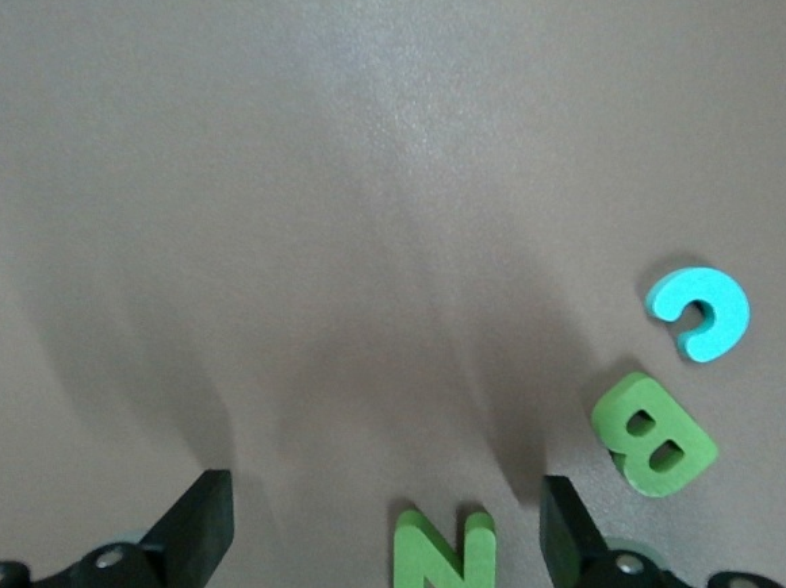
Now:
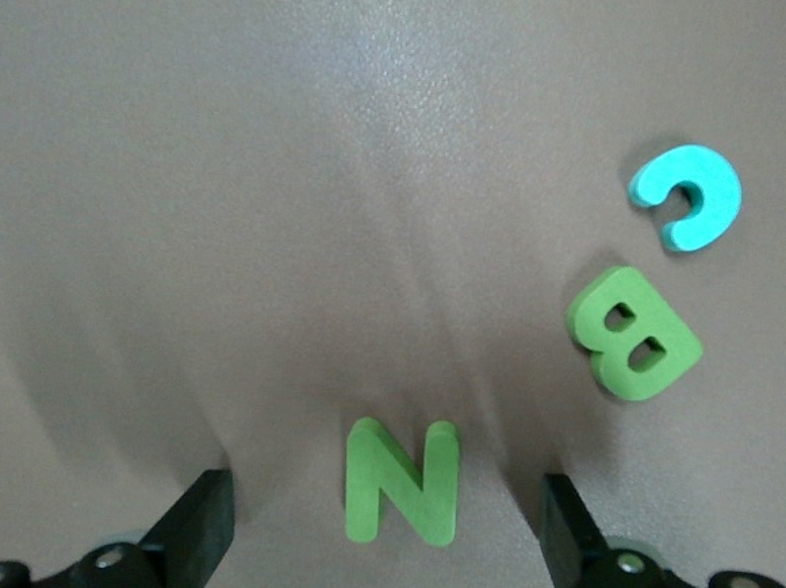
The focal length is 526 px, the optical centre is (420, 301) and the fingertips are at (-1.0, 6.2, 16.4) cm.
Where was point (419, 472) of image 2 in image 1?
[459, 561]
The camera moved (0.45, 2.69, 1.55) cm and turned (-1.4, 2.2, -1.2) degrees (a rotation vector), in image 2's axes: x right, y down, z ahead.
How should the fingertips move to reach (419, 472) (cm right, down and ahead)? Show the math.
In image 1: (459, 561)
Lens distortion: small
Without the rotation = (459, 561) rotated by (1.4, -2.2, 1.2) degrees = (433, 545)
Shift in y = 545 - 472 = 73 px
Pixels from centre = 545 - 301 = 244 px
Depth = (focal length × move down - pixels from centre × move ahead) / shift = (526 × 2.69 - 244 × 1.55) / 73 = (1414.94 - 378.2) / 73 = 1036.74 / 73 = 14.2 cm
Right of the camera = (x - centre x) × depth / focal length = (419 - 420) × 14.2 / 526 = 0.0 cm
Down from the camera = (y - centre y) × depth / focal length = (472 - 301) × 14.2 / 526 = 4.6 cm
Offset = (right, down, depth) - fingertips = (0.0, 4.6, 14.2) - (-1.0, 6.2, 16.4) = (1.0, -1.6, -2.2) cm
Between the fingers? maybe
